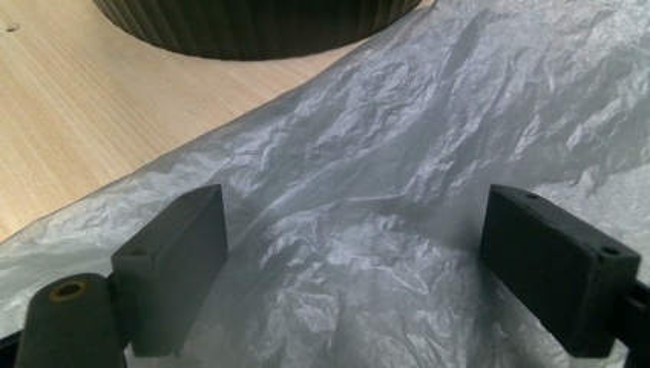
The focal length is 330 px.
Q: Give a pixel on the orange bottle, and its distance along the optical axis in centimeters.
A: I don't see an orange bottle.
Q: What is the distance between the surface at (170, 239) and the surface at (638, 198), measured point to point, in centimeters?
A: Around 14 cm.
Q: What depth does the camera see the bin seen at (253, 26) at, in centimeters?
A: About 13 cm from the camera.
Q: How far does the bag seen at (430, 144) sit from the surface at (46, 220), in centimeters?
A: Best guess: 13 cm.
